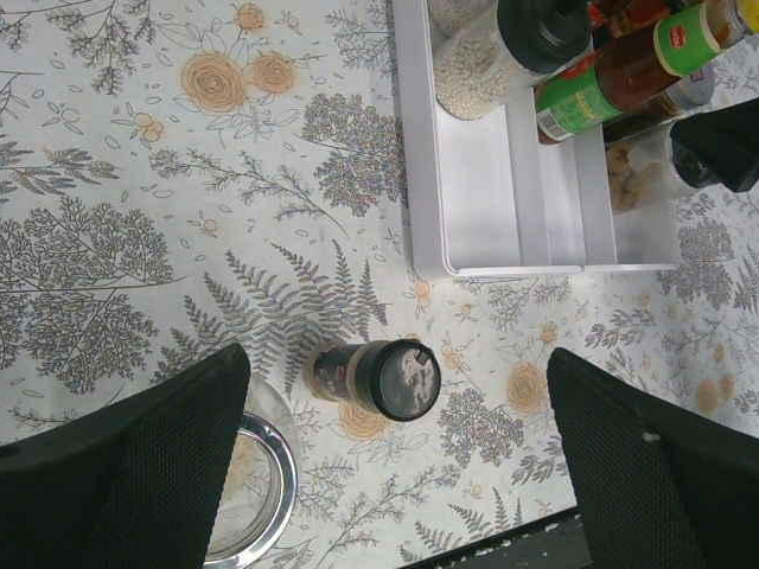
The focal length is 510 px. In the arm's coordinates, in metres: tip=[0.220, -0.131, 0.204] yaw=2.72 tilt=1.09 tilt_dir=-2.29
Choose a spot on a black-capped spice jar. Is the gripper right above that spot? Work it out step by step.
Black-capped spice jar: pixel (377, 373)
Where the gripper would land: (249, 356)
Gap right in the image ≈ 0.039 m
Gap up in the image ≈ -0.009 m
Image right, in the arm's axes = (cos(yaw), sin(yaw)) = (cos(2.72), sin(2.72)) = (-0.912, 0.409)
Image up, in the arm's axes = (-sin(yaw), cos(yaw)) = (-0.409, -0.912)
Move = gap right * image right + gap up * image up = 0.039 * (-0.912, 0.409) + (-0.009) * (-0.409, -0.912) = (-0.032, 0.024) m
Goal = tip + move = (0.220, -0.131) + (-0.032, 0.024) = (0.188, -0.107) m
Distance to move = sqrt((-0.032)^2 + 0.024^2) = 0.040 m
Lined up (within 0.02 m)? 0.040 >= 0.02, so no
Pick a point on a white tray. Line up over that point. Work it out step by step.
White tray: pixel (506, 195)
Where the gripper would land: (249, 356)
Gap right in the image ≈ 0.206 m
Gap up in the image ≈ 0.137 m
Image right, in the arm's axes = (cos(yaw), sin(yaw)) = (cos(2.72), sin(2.72)) = (-0.912, 0.409)
Image up, in the arm's axes = (-sin(yaw), cos(yaw)) = (-0.409, -0.912)
Move = gap right * image right + gap up * image up = 0.206 * (-0.912, 0.409) + 0.137 * (-0.409, -0.912) = (-0.244, -0.041) m
Goal = tip + move = (0.220, -0.131) + (-0.244, -0.041) = (-0.024, -0.172) m
Distance to move = sqrt((-0.244)^2 + (-0.041)^2) = 0.247 m
Lined up before moving (within 0.02 m)? 0.247 >= 0.02, so no
